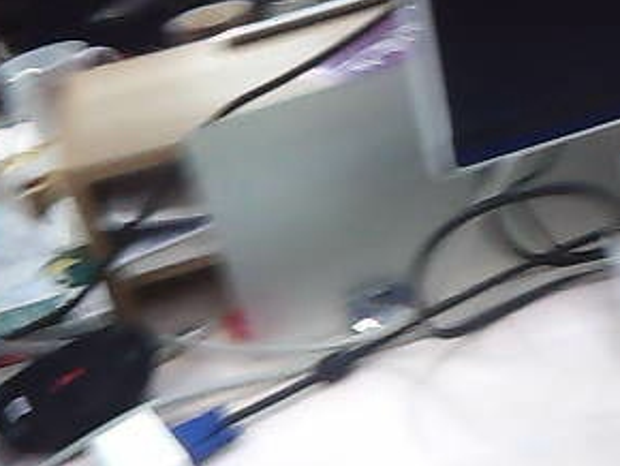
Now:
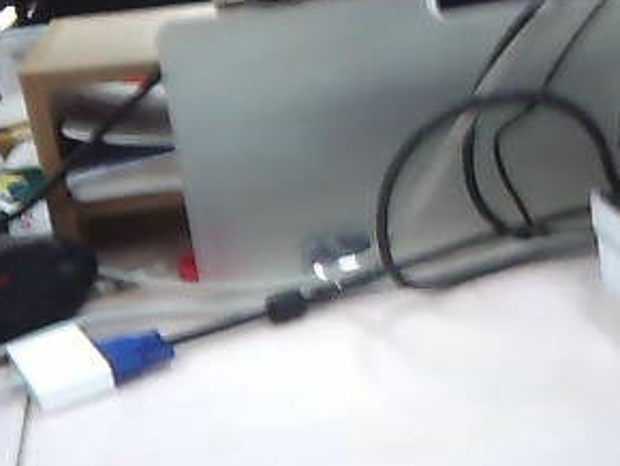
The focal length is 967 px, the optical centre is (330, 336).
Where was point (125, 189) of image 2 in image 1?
[171, 260]
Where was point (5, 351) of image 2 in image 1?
[89, 443]
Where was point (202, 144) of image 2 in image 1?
[239, 221]
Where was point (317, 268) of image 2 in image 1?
[360, 326]
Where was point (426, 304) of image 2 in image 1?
[464, 348]
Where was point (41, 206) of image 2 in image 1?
[100, 287]
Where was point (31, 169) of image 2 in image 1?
[83, 248]
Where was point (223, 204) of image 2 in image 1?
[266, 274]
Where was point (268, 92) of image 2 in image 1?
[297, 173]
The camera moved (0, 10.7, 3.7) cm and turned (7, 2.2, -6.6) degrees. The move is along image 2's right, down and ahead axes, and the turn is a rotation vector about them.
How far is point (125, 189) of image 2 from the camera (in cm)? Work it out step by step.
In image 1: (171, 260)
Lens distortion: small
Without the rotation = (171, 260) rotated by (-7, -2.2, 6.6) degrees = (136, 358)
Shift in y = 358 - 189 = 169 px
Pixels from centre = 358 - 336 = 22 px
Depth = (focal length * move down - pixels from centre * move ahead) / shift = (967 * 10.7 - 22 * 3.7) / 169 = (10346.9 - 81.4) / 169 = 10265.5 / 169 = 60.7 cm
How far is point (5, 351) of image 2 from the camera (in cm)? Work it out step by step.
In image 1: (89, 443)
Lens distortion: small
Without the rotation = (89, 443) rotated by (-7, -2.2, 6.6) degrees = (26, 535)
Shift in y = 535 - 351 = 184 px
Pixels from centre = 535 - 336 = 199 px
Depth = (focal length * move down - pixels from centre * move ahead) / shift = (967 * 10.7 - 199 * 3.7) / 184 = (10346.9 - 736.3) / 184 = 9610.6 / 184 = 52.2 cm
